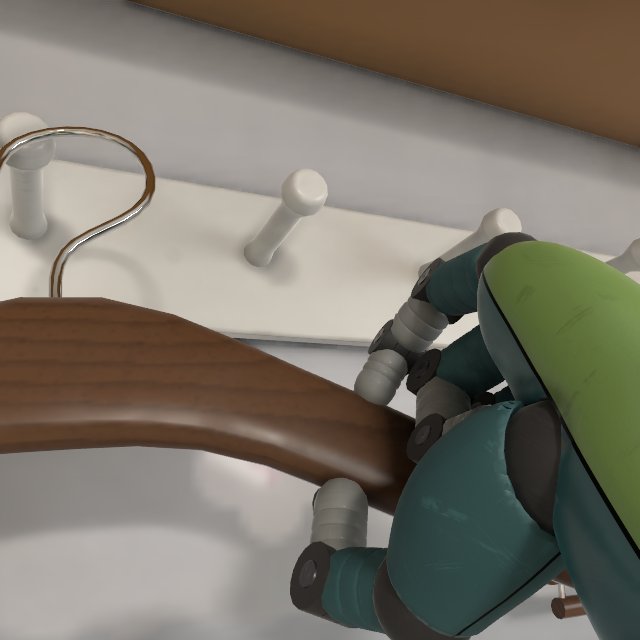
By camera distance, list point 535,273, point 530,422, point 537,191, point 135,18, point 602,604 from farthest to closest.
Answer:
point 537,191 > point 135,18 > point 535,273 > point 530,422 > point 602,604

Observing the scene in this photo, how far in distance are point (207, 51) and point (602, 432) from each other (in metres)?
0.379

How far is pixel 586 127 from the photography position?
52.0cm

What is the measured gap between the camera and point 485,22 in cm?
38.9

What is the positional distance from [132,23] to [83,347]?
0.282 m

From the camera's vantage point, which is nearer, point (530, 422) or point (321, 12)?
point (530, 422)

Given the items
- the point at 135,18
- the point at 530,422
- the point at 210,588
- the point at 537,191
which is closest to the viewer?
the point at 530,422

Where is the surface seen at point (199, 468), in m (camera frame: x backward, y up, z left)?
(-0.330, -0.085, 0.069)

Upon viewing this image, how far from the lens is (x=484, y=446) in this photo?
0.096 m

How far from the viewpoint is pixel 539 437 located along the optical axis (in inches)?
3.61

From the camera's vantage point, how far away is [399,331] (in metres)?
0.187

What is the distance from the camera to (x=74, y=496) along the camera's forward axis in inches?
11.85

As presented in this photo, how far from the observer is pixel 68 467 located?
0.303 meters

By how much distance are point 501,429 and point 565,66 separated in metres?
0.427

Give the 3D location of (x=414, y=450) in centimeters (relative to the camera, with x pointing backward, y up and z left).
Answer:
(-15.7, -3.5, -2.6)

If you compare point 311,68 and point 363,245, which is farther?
point 311,68

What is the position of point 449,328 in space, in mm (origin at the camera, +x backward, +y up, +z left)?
(-401, -6, -90)

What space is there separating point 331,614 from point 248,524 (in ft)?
0.680

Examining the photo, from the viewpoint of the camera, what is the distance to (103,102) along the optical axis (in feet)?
1.147

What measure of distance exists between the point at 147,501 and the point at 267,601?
0.091 meters

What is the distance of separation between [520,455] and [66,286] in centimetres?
27.0

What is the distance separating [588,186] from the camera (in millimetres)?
520
